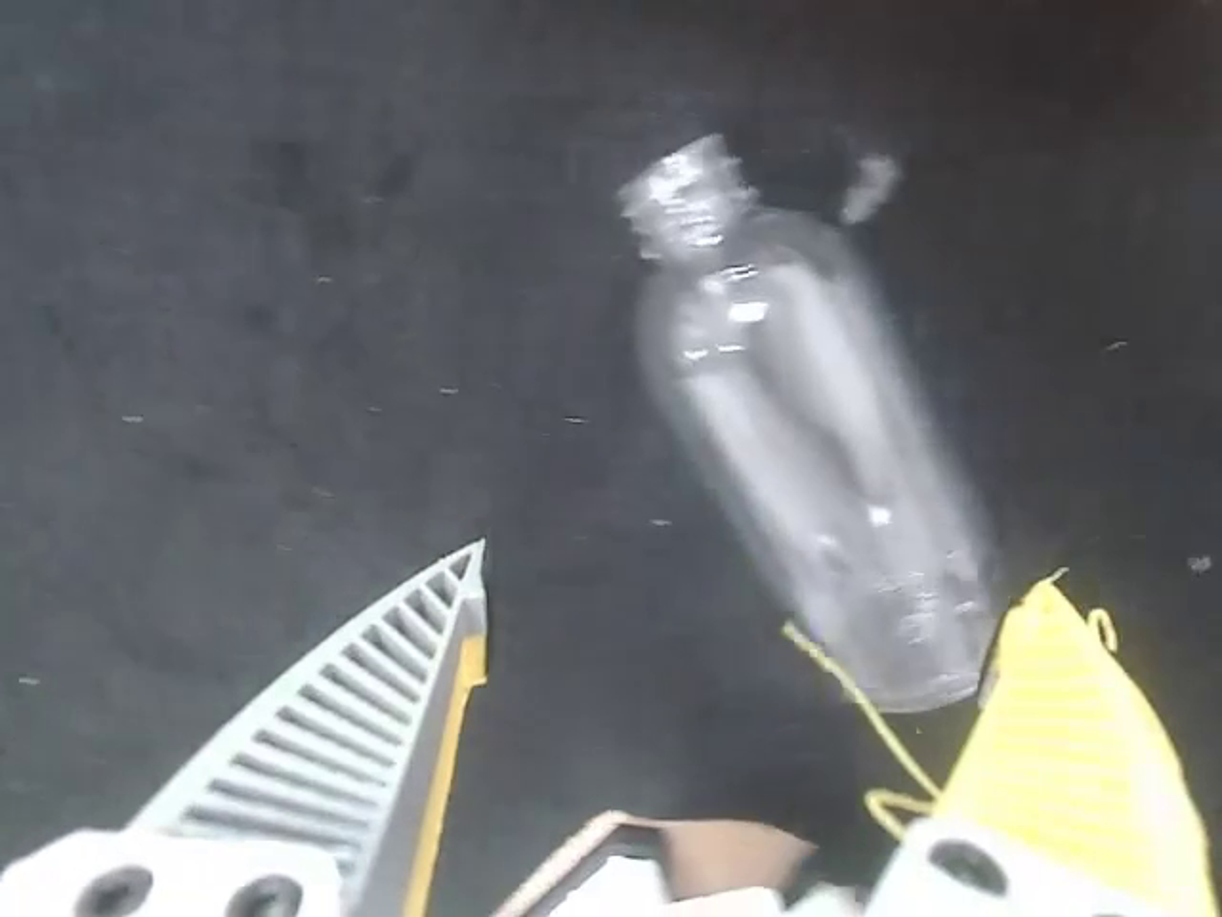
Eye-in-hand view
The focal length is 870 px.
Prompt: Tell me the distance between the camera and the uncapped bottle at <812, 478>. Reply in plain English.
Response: The z-distance from the camera to the uncapped bottle at <812, 478> is 18.7 centimeters.

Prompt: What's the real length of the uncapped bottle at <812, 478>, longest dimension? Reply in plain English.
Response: The length of the uncapped bottle at <812, 478> is about 13.9 centimeters.

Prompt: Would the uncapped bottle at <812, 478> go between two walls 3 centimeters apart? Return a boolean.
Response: false

